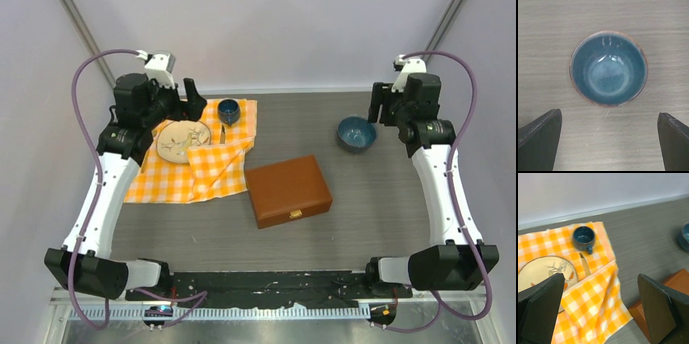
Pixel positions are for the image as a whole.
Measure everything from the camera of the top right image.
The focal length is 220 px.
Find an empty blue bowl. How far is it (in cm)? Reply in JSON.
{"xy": [609, 68], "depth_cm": 45.3}
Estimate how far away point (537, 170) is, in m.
0.105
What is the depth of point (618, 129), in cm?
43.7
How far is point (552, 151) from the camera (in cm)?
13.2
